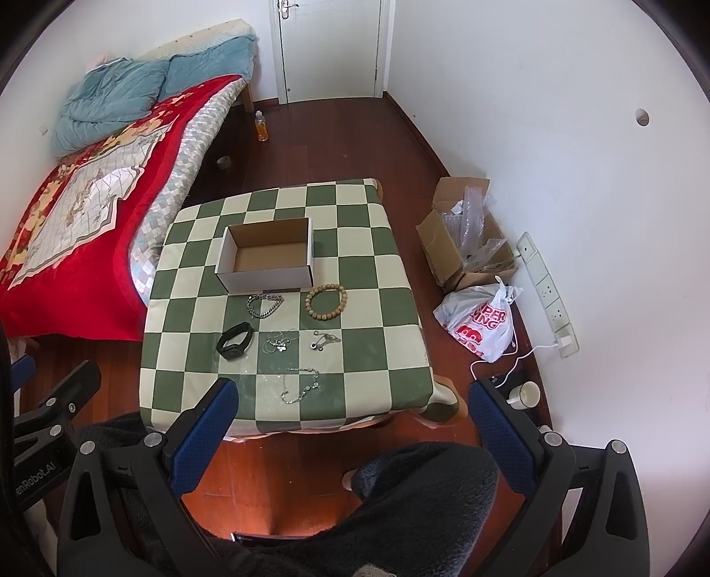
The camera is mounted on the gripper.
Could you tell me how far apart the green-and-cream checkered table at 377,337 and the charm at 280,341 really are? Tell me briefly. Straight-line distance, the green-and-cream checkered table at 377,337 to the charm at 280,341: 0.169 metres.
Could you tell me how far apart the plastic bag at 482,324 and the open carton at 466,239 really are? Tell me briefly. Straight-line distance, the plastic bag at 482,324 to the open carton at 466,239: 0.382 metres.
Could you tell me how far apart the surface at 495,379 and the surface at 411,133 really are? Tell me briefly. Straight-line distance, the surface at 495,379 to the surface at 411,133: 1.635 metres.
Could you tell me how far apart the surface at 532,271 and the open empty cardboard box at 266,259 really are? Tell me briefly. Straight-line distance, the surface at 532,271 to the open empty cardboard box at 266,259: 0.830 metres.
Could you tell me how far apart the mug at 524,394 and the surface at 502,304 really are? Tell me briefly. Straight-line distance, the mug at 524,394 to the surface at 502,304: 0.314 metres.
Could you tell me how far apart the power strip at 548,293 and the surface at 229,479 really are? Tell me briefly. Straight-line distance, the power strip at 548,293 to the surface at 229,479: 1.184 metres.
